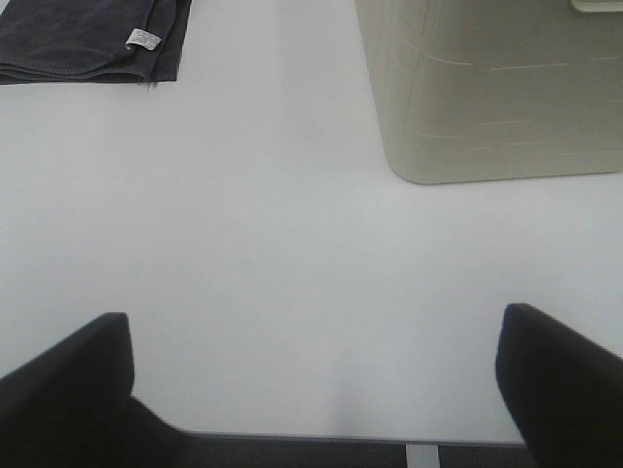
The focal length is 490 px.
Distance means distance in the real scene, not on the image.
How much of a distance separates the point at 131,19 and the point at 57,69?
0.294 ft

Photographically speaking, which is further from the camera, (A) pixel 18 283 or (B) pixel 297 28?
(B) pixel 297 28

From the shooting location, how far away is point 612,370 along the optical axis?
0.087 meters

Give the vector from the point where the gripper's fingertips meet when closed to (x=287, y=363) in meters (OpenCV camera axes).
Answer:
(-0.016, 0.067, 0.209)

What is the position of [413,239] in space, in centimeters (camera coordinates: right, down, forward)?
(7.9, 1.7, 37.8)

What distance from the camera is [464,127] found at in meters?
0.332

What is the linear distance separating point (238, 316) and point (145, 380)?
0.239 ft

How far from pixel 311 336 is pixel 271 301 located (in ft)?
0.128

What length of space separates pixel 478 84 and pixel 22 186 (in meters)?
0.365

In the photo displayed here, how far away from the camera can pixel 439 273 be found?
36.2 cm

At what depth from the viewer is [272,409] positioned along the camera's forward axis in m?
0.314

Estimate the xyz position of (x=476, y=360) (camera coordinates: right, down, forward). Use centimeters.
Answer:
(11.0, 9.6, 32.8)

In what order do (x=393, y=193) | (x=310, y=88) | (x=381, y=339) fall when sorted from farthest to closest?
(x=310, y=88)
(x=393, y=193)
(x=381, y=339)

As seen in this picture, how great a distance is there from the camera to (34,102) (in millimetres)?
463

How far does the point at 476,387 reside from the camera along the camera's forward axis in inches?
12.55

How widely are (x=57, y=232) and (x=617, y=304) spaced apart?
42.1cm

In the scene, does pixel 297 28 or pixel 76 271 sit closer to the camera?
pixel 76 271

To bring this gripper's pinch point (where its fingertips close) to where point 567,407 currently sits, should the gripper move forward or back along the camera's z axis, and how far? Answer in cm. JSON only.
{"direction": "back", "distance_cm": 2.7}

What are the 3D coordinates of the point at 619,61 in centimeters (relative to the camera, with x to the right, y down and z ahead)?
(17.9, -9.0, 28.6)

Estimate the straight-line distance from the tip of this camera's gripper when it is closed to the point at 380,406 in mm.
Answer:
218

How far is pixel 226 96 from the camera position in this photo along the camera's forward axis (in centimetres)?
46.4

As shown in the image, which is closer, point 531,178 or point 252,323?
point 252,323

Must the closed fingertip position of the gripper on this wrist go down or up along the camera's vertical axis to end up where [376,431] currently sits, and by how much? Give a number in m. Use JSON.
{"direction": "down", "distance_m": 0.102}

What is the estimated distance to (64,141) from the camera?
43.6cm

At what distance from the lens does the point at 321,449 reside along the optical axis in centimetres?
30.2

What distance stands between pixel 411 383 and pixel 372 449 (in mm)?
48

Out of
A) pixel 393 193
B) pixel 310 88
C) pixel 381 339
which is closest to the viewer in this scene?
pixel 381 339
